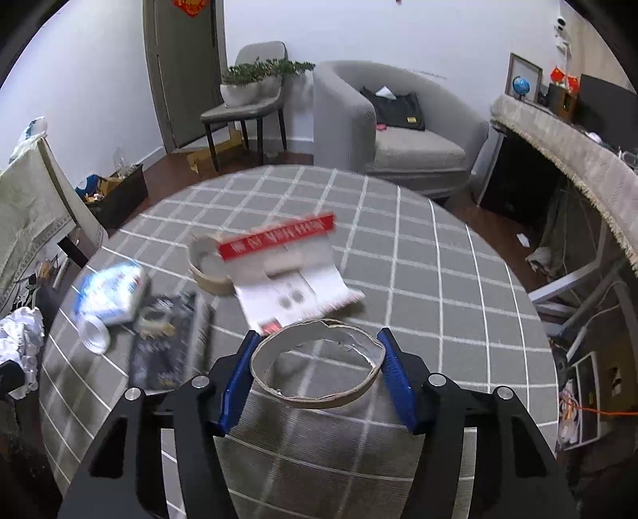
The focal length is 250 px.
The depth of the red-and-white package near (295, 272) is 18 centimeters.
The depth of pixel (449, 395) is 7 centimeters.
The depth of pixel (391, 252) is 20 centimeters.
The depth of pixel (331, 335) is 13 centimeters.
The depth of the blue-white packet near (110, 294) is 14 centimeters.
